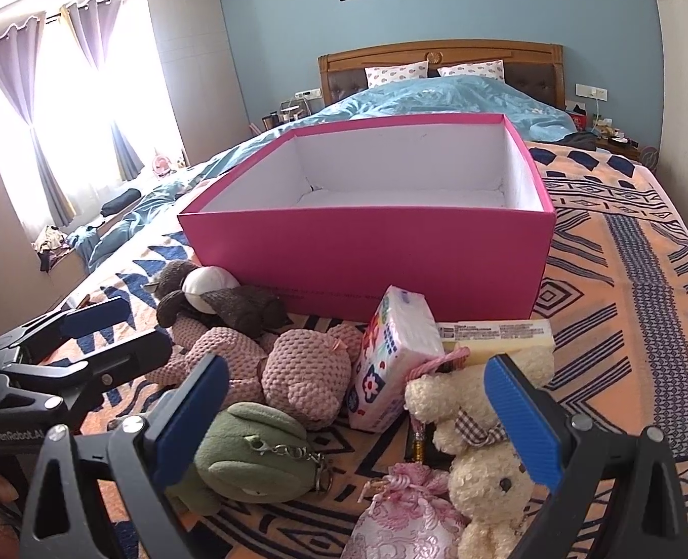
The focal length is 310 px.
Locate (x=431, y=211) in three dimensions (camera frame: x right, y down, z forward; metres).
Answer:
(0.047, -0.037, 0.161)

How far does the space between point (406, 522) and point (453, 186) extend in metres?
0.375

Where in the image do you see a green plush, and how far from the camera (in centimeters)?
[256, 453], 12.9 centimeters

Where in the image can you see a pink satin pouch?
[397, 545]

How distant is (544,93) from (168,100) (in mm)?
2694

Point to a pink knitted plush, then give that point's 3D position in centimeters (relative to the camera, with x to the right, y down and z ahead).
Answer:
(296, 372), at (-2.5, 4.9, 15.9)

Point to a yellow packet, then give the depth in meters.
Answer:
[498, 340], 0.153 meters

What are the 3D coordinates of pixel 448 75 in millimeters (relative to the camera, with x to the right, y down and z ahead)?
(631, -1248, 1535)

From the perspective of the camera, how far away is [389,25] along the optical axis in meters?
1.638

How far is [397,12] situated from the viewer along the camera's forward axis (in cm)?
154.4

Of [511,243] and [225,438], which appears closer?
[225,438]

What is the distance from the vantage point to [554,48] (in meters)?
1.199

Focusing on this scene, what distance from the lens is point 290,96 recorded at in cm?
234.1

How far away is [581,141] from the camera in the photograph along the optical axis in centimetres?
57.2

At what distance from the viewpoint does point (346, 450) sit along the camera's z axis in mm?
173

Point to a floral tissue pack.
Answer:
(393, 357)

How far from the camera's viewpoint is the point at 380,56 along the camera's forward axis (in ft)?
5.809

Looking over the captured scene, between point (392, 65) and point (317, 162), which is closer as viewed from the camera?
point (317, 162)

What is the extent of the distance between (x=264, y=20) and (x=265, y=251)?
2.842 meters

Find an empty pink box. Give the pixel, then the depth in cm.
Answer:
(367, 255), 20.0 cm

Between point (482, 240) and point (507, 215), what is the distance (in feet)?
0.069

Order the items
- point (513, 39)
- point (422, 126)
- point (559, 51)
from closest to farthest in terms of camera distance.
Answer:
point (422, 126) → point (559, 51) → point (513, 39)

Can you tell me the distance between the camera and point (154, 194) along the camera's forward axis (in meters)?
1.035
